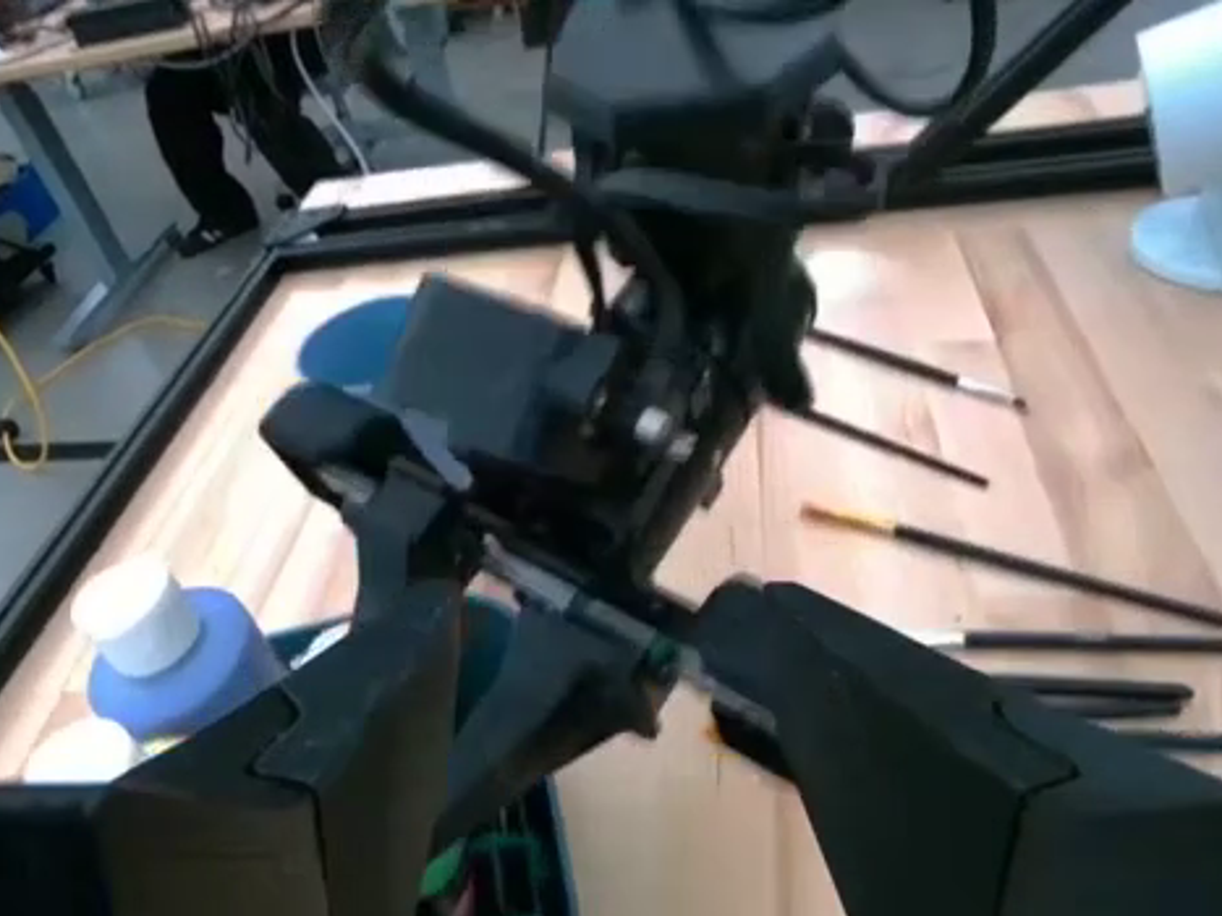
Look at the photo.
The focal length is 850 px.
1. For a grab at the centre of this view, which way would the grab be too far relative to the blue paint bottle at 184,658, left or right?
right
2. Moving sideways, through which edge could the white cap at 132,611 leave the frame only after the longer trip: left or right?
right
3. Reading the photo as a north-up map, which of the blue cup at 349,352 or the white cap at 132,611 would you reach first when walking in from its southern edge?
the white cap
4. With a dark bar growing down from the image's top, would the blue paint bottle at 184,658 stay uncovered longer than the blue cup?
yes
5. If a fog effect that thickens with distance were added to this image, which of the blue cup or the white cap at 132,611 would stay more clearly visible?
the white cap
